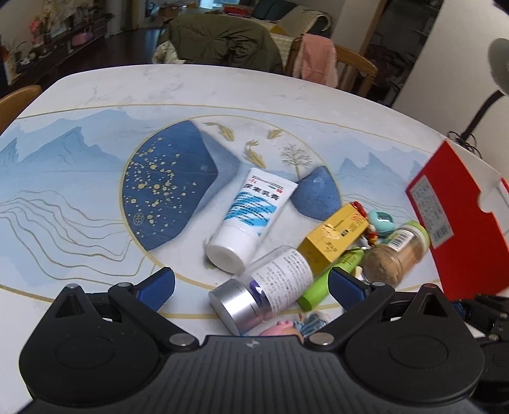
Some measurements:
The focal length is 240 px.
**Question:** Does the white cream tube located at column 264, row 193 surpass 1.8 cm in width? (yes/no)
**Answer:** Yes.

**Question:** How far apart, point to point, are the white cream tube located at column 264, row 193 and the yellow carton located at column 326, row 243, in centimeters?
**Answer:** 7.5

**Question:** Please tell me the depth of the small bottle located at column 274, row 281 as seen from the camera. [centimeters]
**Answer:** 15.3

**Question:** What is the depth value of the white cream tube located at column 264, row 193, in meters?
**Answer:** 0.225

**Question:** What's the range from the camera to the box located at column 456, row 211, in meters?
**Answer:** 0.218

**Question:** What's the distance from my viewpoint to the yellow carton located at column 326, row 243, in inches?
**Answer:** 7.6

